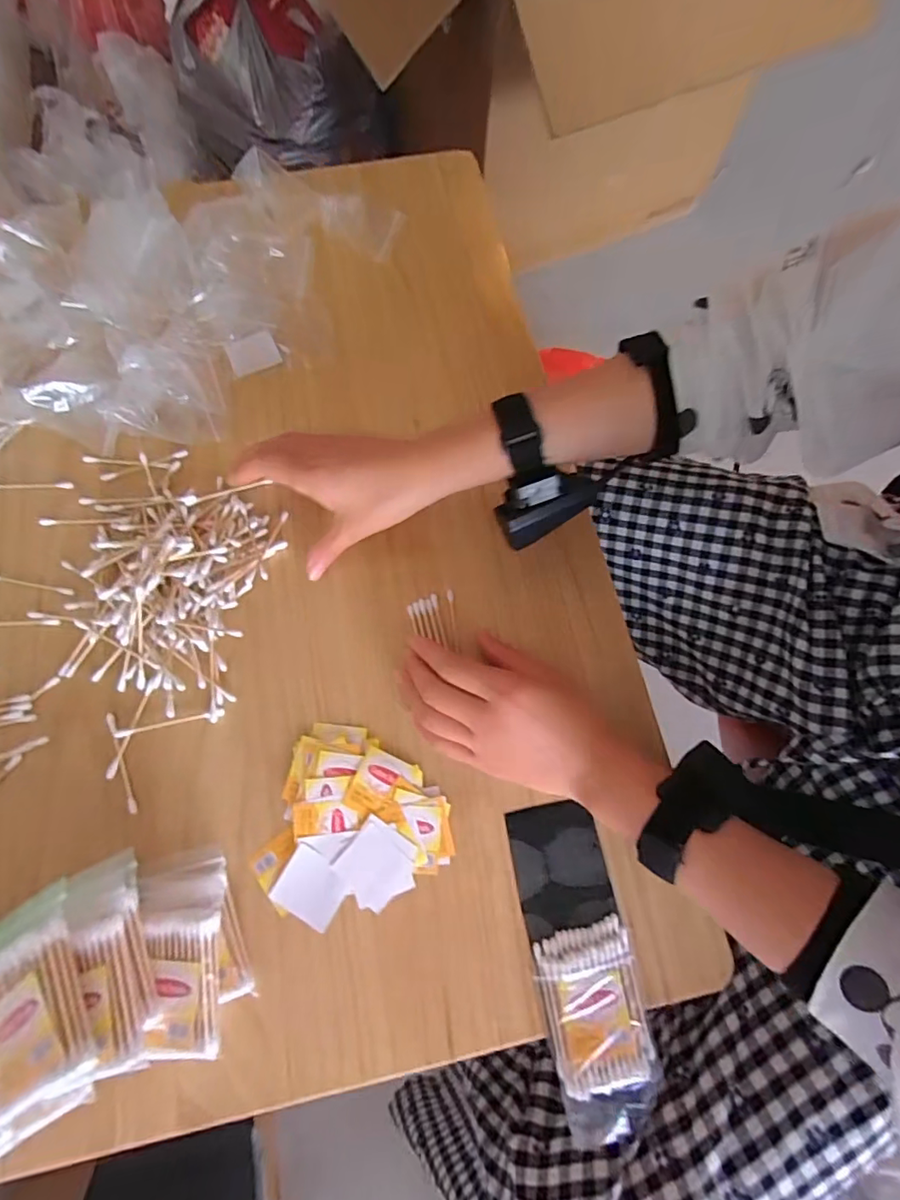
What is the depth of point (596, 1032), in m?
0.32
